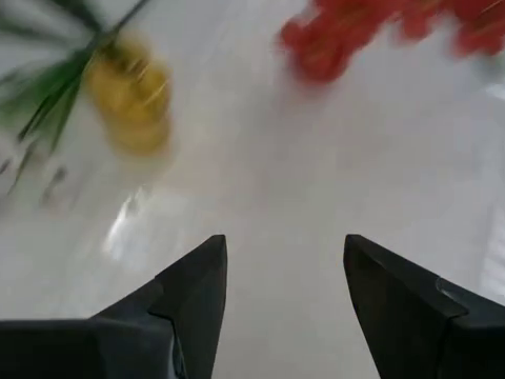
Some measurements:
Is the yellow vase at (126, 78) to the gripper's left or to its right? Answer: It's left for the yellow vase at (126, 78).
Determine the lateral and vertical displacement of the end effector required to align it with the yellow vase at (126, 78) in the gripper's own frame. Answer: Go 112 millimetres to the left and 49 millimetres up.
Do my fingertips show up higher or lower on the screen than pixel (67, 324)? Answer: In the photo, the fingertips appear higher than pixel (67, 324).
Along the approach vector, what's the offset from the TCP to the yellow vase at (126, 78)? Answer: Roughly 186 millimetres.
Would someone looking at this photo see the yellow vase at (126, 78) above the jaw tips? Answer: Yes.
